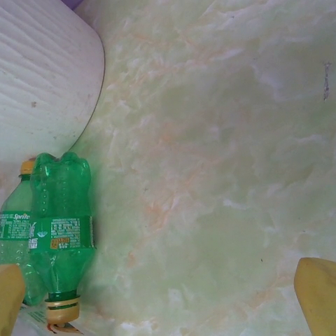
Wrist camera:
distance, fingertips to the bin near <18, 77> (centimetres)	24.3
